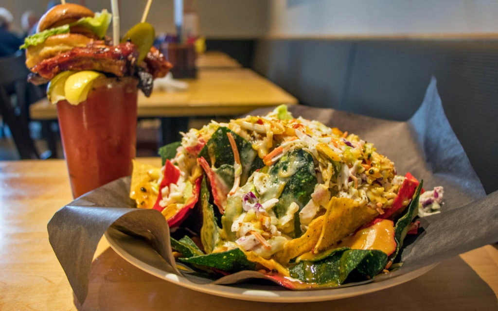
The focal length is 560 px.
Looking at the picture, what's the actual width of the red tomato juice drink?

8.4 cm

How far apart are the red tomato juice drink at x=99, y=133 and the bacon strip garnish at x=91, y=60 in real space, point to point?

7.9 cm

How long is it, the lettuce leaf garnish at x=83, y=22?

10.1 cm

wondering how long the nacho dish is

24.5 cm

